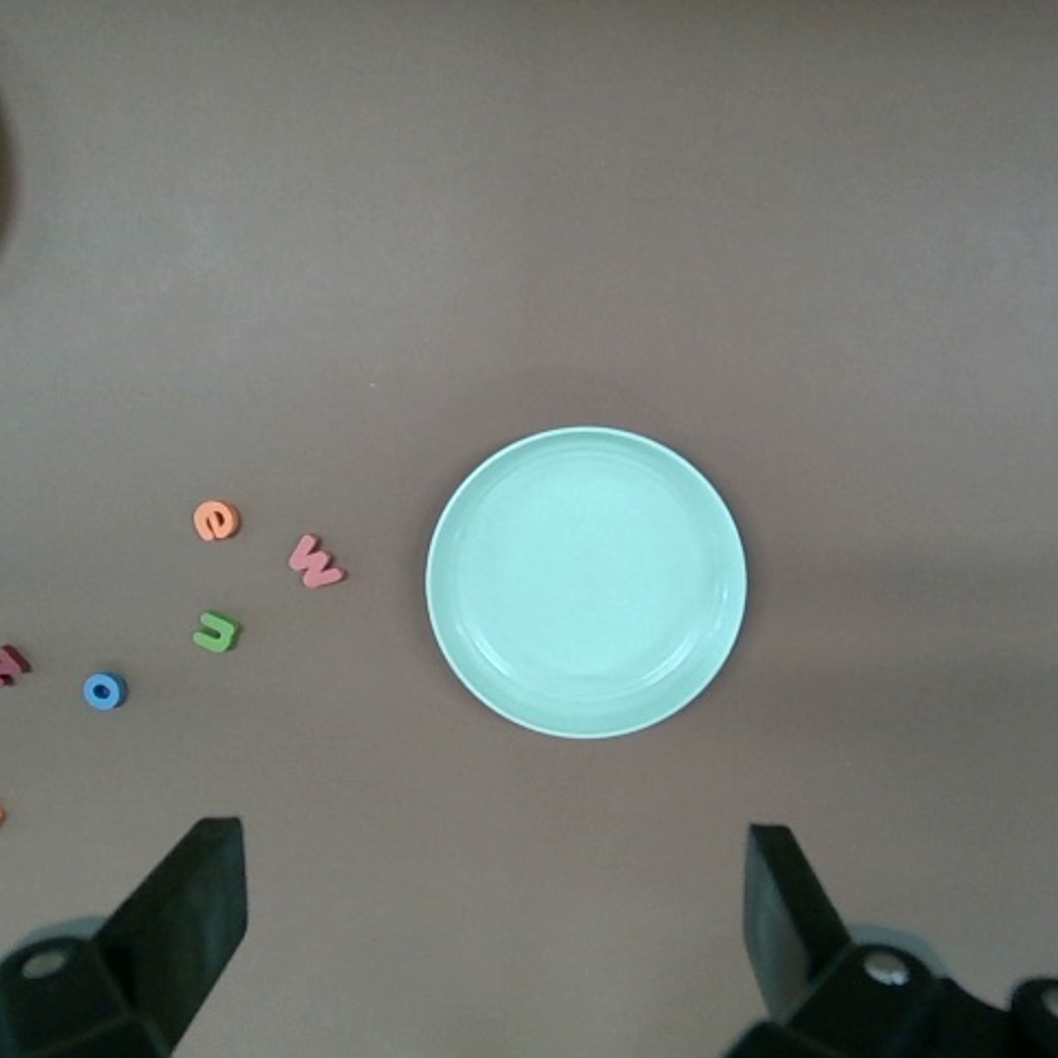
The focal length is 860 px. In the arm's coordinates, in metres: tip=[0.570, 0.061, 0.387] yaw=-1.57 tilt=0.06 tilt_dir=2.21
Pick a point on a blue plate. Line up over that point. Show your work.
Blue plate: at (585, 567)
Where the gripper would land: (563, 536)
Gap right in the picture ≈ 0.013 m
Gap up in the picture ≈ -0.020 m
Picture right, in the arm's axes = (cos(yaw), sin(yaw)) = (cos(-1.57), sin(-1.57)) = (0.001, -1.000)
Picture up, in the arm's axes = (-sin(yaw), cos(yaw)) = (1.000, 0.001)
Move = gap right × picture right + gap up × picture up = 0.013 × (0.001, -1.000) + (-0.020) × (1.000, 0.001) = (-0.020, -0.013) m
New position = tip + move = (0.570, 0.061) + (-0.020, -0.013) = (0.550, 0.048) m
Distance to move = √((-0.020)² + (-0.013)²) = 0.024 m
Lined up to begin with (within 0.02 m)? 0.024 ≥ 0.02, so no
